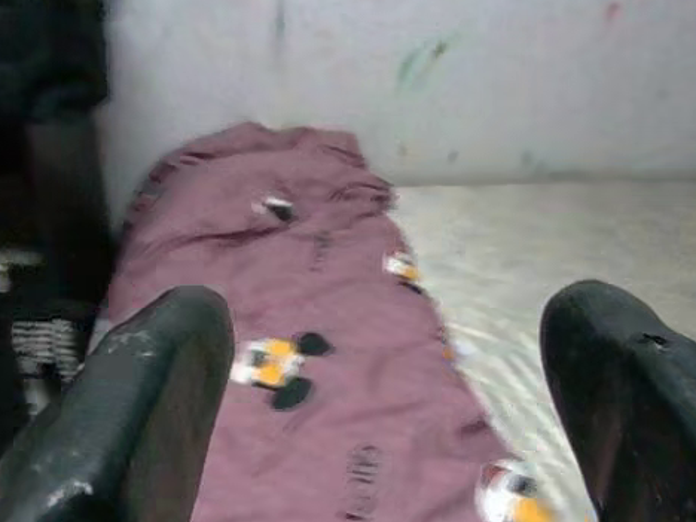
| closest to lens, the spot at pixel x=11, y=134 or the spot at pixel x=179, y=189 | the spot at pixel x=11, y=134 |
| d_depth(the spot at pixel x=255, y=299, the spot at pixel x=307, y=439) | 24 centimeters |
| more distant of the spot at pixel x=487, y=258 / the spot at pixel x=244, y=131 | the spot at pixel x=244, y=131 |
